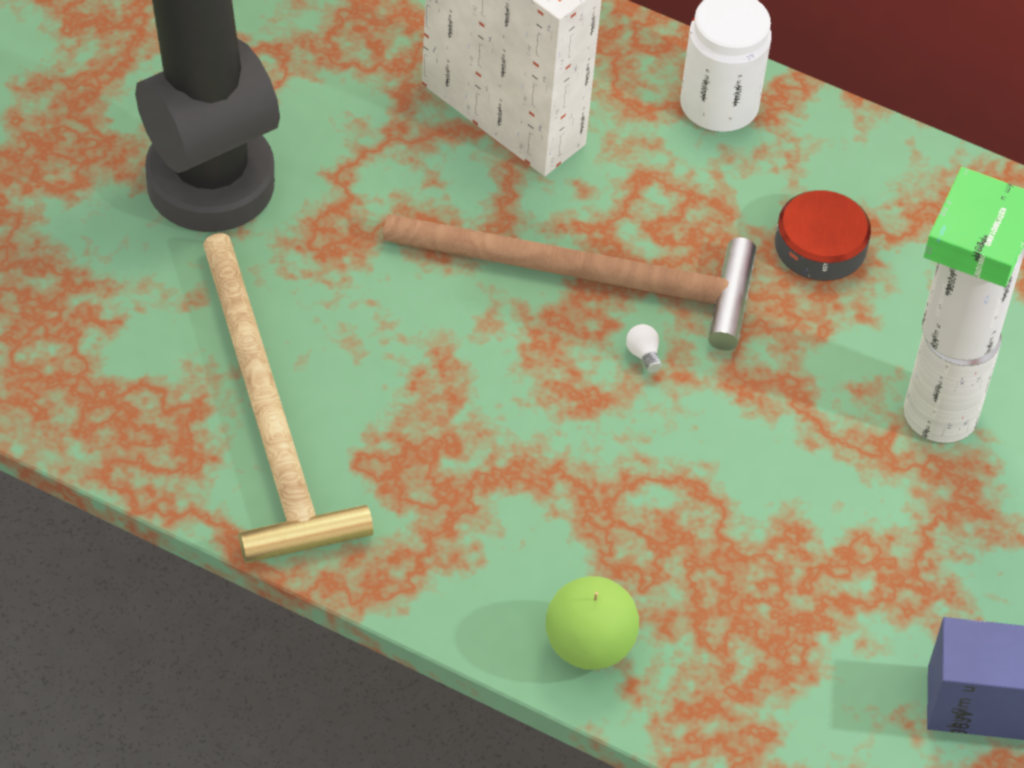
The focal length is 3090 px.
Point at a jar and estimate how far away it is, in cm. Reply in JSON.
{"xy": [725, 63], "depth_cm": 283.0}
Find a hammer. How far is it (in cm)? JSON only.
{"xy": [599, 268], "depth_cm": 277.8}
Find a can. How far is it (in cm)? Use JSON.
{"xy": [947, 393], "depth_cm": 265.0}
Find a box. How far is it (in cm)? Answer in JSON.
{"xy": [979, 228], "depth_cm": 250.2}
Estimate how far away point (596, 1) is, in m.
2.731
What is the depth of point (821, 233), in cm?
280.0
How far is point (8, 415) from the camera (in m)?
2.677
